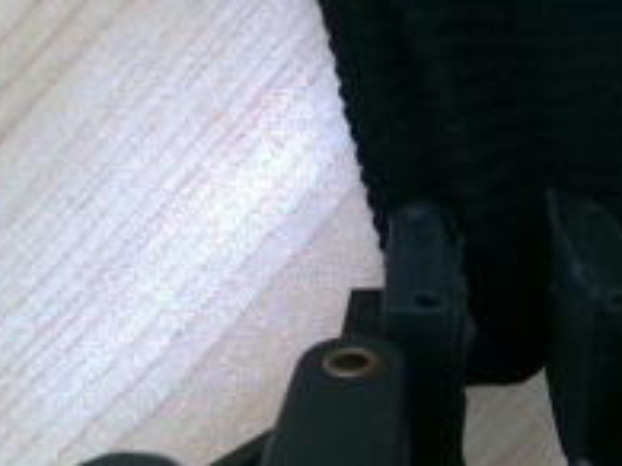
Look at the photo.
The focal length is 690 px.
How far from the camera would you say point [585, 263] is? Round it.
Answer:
8 cm.
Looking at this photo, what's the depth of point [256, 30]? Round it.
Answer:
12 cm.
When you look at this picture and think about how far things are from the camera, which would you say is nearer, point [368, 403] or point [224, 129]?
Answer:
Point [368, 403].
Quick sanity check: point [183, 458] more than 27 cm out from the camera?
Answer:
No.
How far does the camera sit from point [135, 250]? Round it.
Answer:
12 cm.
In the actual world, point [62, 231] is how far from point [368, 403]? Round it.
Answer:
8 cm.
